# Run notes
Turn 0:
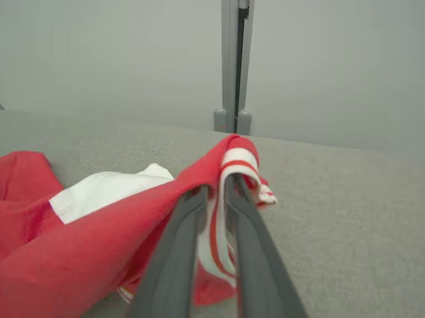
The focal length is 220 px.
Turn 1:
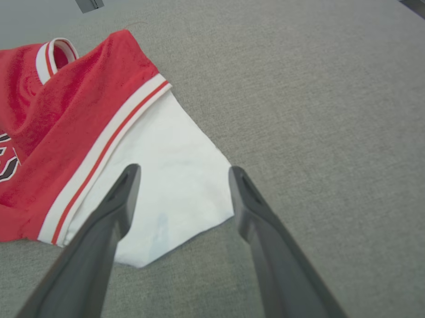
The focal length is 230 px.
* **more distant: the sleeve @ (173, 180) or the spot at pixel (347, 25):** spot at pixel (347, 25)
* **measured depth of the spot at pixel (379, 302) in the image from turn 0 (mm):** 170
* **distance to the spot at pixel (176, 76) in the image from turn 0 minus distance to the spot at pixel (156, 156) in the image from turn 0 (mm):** 273
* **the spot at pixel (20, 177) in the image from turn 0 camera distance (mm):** 248
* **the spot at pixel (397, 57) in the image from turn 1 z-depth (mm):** 213
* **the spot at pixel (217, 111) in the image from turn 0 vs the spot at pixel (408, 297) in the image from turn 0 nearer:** spot at pixel (408, 297) in the image from turn 0
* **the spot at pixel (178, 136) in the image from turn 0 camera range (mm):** 347
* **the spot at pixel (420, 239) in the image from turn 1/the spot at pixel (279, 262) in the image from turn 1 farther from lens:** spot at pixel (420, 239) in the image from turn 1
